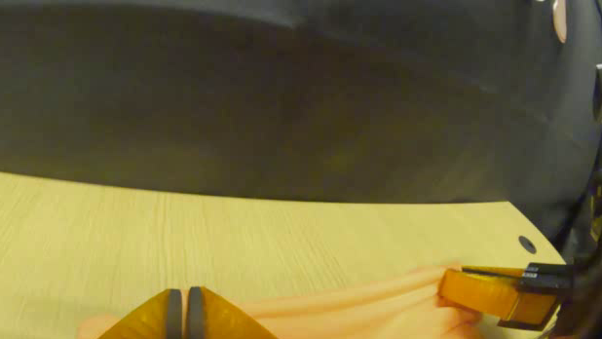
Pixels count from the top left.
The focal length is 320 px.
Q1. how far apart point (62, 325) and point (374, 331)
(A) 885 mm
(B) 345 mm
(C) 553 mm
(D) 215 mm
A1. (D)

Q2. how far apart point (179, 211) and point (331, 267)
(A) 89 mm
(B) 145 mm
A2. (B)

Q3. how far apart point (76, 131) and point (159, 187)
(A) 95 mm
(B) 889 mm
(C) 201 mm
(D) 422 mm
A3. (A)

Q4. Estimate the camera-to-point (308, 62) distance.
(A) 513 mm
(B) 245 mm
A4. (B)

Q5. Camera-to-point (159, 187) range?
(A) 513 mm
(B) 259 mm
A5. (B)

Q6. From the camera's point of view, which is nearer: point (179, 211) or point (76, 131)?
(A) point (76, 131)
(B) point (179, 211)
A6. (A)

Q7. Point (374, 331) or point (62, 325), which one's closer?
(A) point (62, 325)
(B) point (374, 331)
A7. (A)

